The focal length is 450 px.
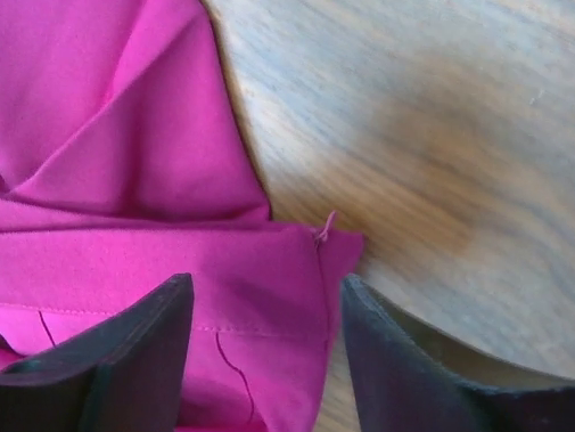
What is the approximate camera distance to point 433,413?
0.066 meters

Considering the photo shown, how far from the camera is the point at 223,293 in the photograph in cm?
17.5

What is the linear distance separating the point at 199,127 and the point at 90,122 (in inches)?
1.80

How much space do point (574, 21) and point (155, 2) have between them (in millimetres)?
155

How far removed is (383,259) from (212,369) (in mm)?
88

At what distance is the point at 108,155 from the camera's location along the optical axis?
0.190 metres

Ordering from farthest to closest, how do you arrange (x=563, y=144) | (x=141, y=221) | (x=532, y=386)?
1. (x=141, y=221)
2. (x=563, y=144)
3. (x=532, y=386)

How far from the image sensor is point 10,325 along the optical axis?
0.635 feet

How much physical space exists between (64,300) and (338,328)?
11.8 cm

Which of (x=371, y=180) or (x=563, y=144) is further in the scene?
(x=371, y=180)

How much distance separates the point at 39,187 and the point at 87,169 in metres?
0.021

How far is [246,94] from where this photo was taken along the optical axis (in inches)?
7.75

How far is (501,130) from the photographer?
16.7 centimetres

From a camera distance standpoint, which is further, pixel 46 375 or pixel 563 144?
pixel 563 144

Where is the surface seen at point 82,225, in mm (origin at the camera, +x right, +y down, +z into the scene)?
(-86, 4, 185)

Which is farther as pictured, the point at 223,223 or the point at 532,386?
the point at 223,223

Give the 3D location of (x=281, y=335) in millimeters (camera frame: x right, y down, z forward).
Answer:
(-2, 47, 177)

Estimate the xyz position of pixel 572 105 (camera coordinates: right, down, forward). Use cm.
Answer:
(9.8, -3.8, 15.8)

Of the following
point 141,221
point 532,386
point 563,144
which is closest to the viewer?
point 532,386

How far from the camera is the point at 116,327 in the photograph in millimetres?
94

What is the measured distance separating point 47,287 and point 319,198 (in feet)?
0.404

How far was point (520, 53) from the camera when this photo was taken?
0.158 metres

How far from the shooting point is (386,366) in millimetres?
92
